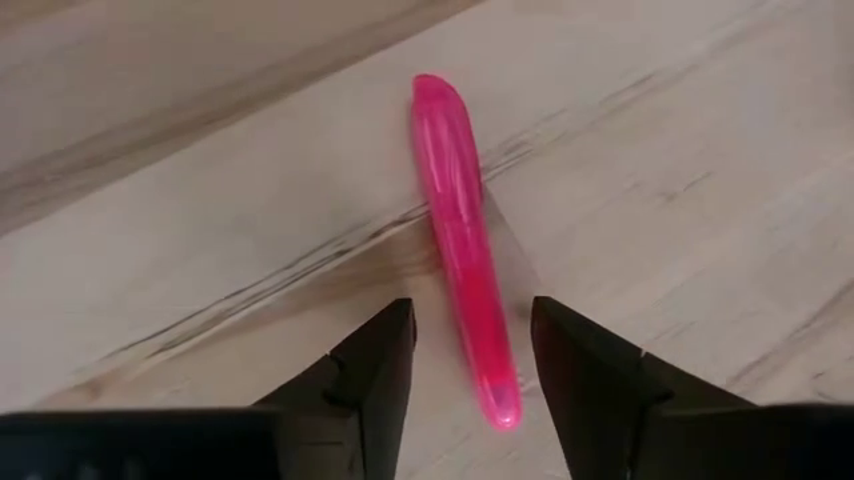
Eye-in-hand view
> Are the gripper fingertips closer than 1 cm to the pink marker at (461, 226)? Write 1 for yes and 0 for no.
0
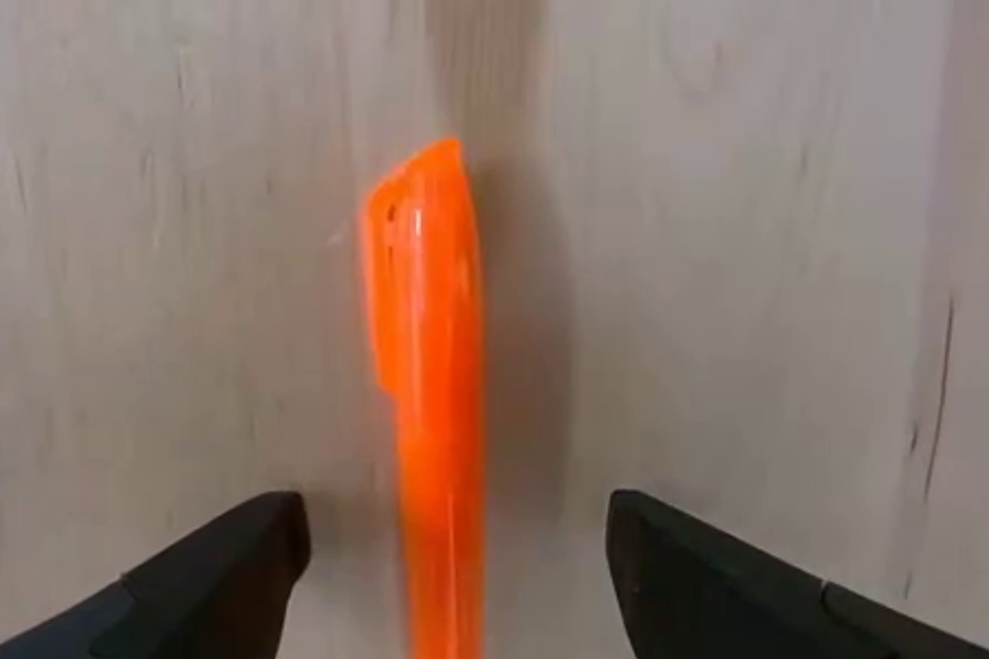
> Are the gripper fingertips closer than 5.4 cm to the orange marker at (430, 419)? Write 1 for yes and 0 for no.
1
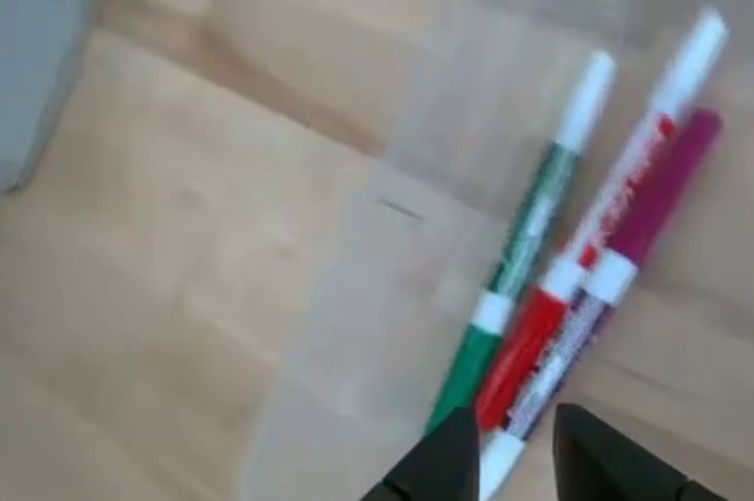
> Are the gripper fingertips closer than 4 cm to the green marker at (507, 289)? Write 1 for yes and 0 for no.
0
